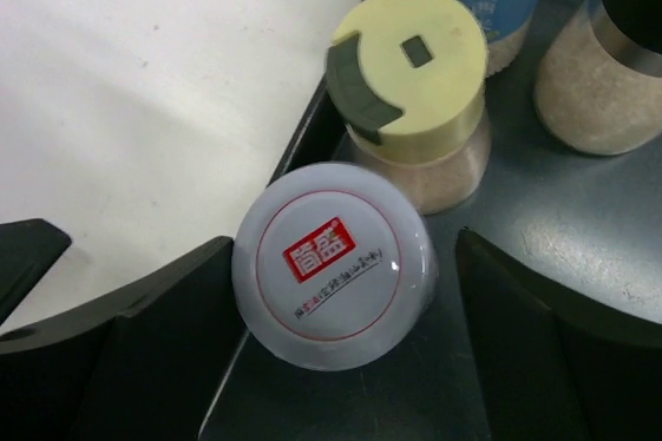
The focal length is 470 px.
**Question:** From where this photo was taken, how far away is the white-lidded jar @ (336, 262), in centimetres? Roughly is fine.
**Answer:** 14 centimetres

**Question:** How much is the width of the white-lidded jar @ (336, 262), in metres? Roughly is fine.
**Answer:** 0.06 metres

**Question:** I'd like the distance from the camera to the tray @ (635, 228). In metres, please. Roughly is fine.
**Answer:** 0.21 metres

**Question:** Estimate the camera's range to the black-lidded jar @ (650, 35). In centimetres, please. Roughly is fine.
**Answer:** 13 centimetres

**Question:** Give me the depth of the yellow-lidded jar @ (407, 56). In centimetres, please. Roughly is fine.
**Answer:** 13 centimetres

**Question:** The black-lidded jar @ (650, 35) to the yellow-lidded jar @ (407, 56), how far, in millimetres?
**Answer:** 67 millimetres

